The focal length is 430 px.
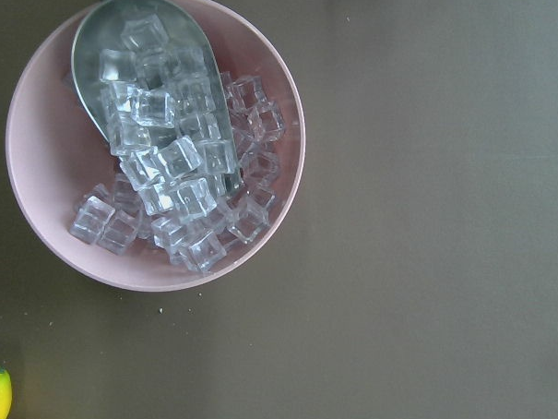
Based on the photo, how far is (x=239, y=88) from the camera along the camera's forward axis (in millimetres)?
332

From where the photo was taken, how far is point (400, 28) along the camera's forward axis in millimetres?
378

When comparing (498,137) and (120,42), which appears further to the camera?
(498,137)

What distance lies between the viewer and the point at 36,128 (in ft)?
0.986

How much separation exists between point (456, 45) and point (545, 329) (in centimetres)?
26.0

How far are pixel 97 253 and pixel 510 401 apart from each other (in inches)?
14.30

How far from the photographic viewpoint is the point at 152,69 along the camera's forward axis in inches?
11.78

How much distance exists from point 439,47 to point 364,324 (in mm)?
252

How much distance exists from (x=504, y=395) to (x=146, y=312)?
0.320 m

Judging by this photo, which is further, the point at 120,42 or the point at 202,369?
the point at 202,369

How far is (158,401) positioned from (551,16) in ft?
1.592

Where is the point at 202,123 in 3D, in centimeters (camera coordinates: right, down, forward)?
(-5.2, -5.8, 28.9)

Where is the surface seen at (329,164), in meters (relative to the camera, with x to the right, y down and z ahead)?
(0.045, -0.039, 0.376)

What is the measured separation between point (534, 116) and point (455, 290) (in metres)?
0.168

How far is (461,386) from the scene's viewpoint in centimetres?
36.9

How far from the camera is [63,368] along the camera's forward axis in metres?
0.375

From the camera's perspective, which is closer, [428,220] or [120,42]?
[120,42]

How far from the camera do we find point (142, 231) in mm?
324

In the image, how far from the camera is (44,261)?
378 mm

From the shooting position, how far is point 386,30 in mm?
378

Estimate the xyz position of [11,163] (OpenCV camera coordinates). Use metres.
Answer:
(-0.177, -0.030, 0.282)
